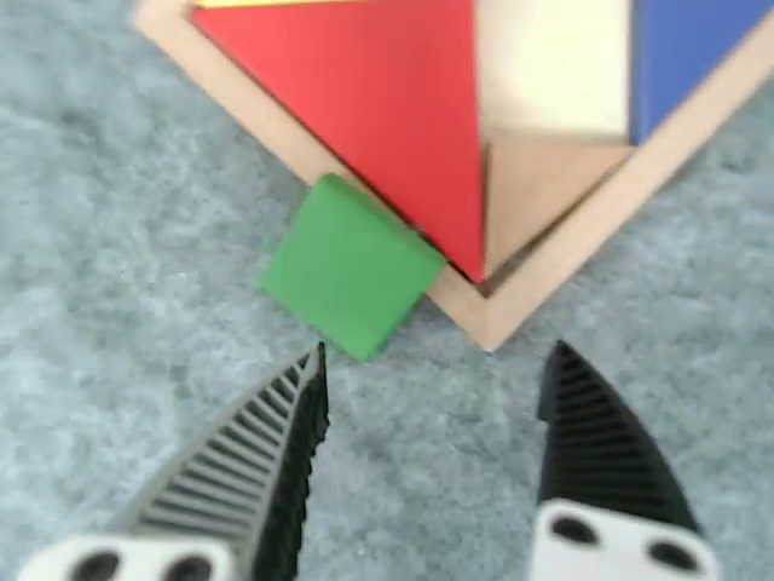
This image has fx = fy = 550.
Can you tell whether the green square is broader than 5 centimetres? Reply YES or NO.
NO
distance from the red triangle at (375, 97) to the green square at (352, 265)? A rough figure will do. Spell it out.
four centimetres
